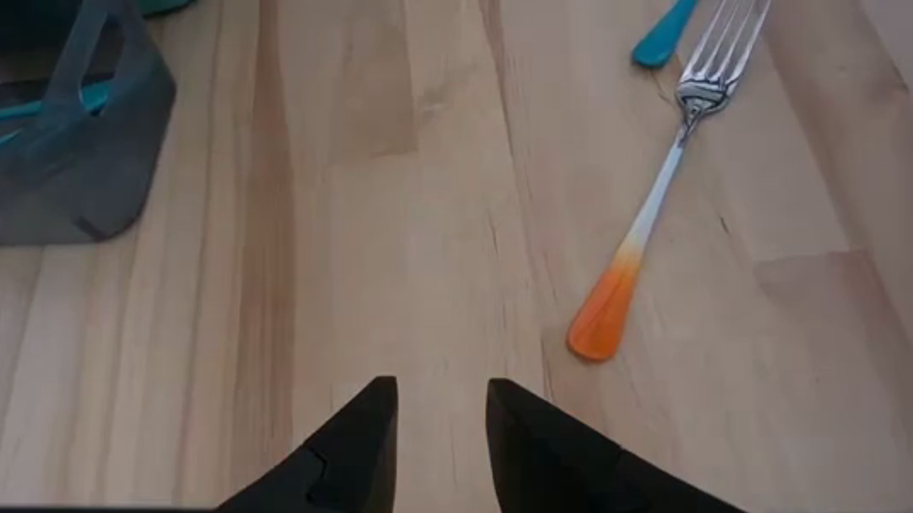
Distance from the jaw tips to the orange-handled fork at pixel (x=636, y=257) along the approach axis?
around 14.2 centimetres
I'm aiming for the orange-handled fork at pixel (x=636, y=257): left or right from here?
right
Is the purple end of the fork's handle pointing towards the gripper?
The end of the handle pointing towards the gripper is orange, not purple.
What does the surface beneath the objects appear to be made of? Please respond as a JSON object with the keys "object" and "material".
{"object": "surface", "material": "wood"}
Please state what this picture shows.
The picture shows two dark gripper fingers above a light wooden surface, with a fork whose handle fades from white to orange, part of a teal-handled item beside it, and a grey translucent container at the upper left.
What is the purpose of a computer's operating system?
An operating system manages a computer's hardware and provides services to the programs that run on it.
